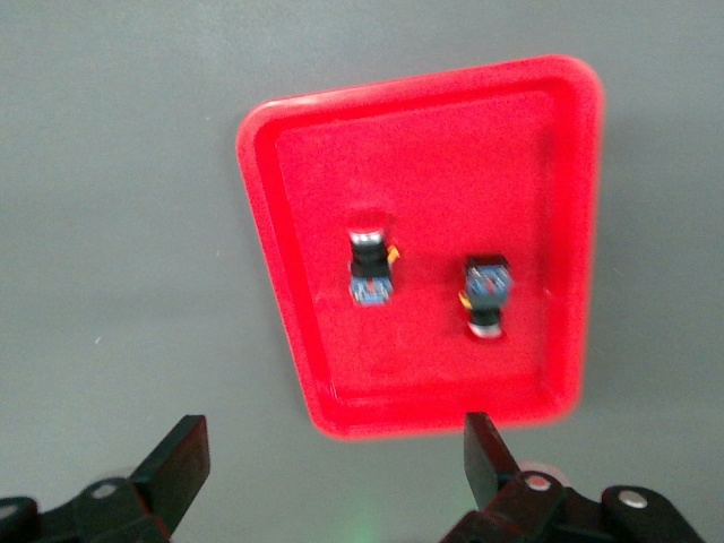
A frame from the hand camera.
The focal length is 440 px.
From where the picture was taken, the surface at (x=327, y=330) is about 42.1 cm away.
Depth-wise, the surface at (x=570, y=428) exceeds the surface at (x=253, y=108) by 13.0 cm.
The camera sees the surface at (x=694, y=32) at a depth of 30.1 cm.
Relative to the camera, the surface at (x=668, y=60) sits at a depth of 30.9 cm.
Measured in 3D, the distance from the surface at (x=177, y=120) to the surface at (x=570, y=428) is 47.9 cm.
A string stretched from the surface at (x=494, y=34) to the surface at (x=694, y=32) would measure 13.6 cm.
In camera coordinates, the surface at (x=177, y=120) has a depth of 34.0 cm.
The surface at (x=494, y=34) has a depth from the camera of 30.6 cm.
